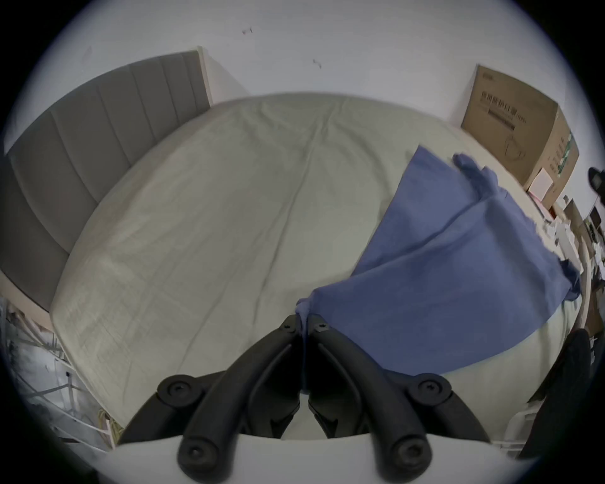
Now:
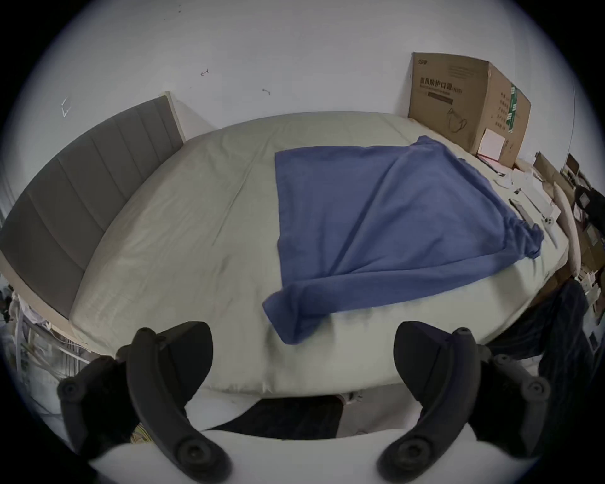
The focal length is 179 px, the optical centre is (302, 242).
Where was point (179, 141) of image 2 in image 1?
[205, 103]
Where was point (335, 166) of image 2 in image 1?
[429, 177]
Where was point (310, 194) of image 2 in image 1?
[417, 216]
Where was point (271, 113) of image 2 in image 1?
[318, 90]
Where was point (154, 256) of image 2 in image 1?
[150, 273]
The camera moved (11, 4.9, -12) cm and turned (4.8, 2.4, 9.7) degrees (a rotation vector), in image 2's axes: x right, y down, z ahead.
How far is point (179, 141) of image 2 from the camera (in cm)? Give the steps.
Same point in image 1: (205, 103)
Lens distortion: too large to triangulate
Depth by eye: about 79.9 cm
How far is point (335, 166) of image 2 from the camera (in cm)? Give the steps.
Same point in image 1: (429, 177)
Lens distortion: too large to triangulate
Depth by eye: about 37.8 cm
